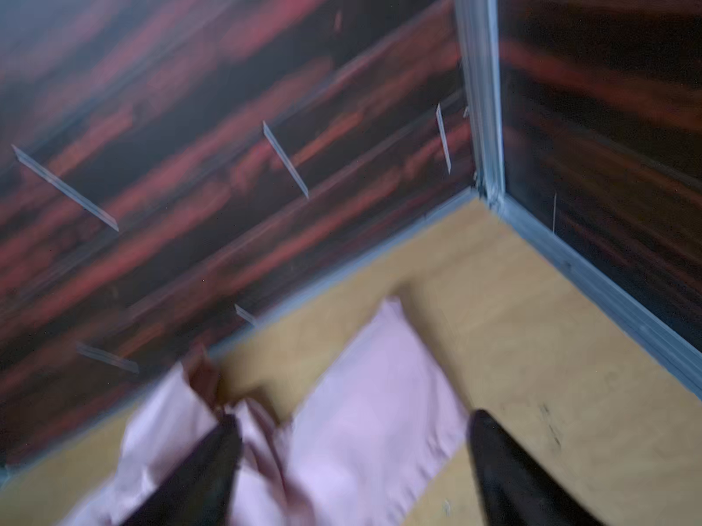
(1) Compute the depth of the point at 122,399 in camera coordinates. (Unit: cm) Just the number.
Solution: 60.8
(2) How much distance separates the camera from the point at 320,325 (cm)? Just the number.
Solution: 49.3
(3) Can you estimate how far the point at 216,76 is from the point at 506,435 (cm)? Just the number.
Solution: 38.6
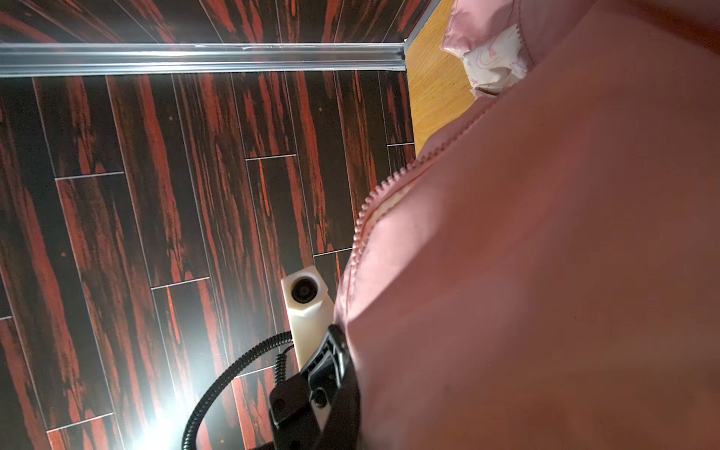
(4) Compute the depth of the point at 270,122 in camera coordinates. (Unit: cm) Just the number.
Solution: 56.5
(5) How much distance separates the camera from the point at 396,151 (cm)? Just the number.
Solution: 64.8
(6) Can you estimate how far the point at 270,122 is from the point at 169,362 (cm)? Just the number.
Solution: 54.0
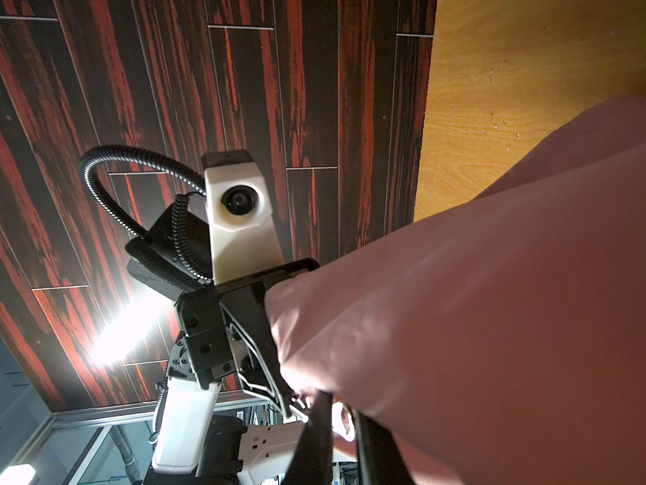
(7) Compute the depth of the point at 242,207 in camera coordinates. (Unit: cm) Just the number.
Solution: 16.6
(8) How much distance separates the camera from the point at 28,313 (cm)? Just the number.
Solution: 65.7
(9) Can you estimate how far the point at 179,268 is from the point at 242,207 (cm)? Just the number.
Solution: 10.3
